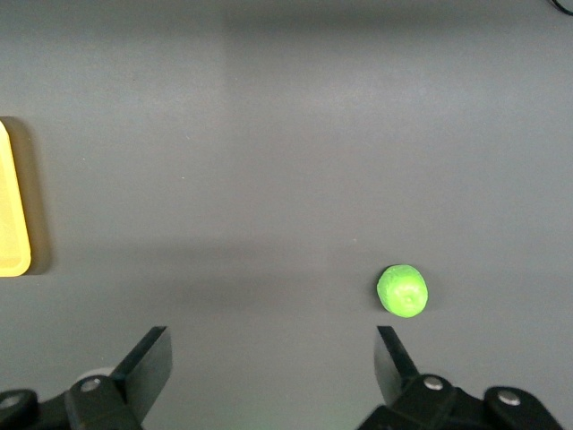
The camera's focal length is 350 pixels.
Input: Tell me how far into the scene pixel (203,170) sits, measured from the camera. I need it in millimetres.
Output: roughly 552 millimetres
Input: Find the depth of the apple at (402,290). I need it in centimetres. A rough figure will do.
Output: roughly 51 centimetres
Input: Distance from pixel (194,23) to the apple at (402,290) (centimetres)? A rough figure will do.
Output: roughly 50 centimetres
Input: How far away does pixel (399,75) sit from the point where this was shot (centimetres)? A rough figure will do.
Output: roughly 51 centimetres
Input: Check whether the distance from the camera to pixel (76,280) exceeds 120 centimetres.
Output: no
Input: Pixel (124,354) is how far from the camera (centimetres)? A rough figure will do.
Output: roughly 62 centimetres
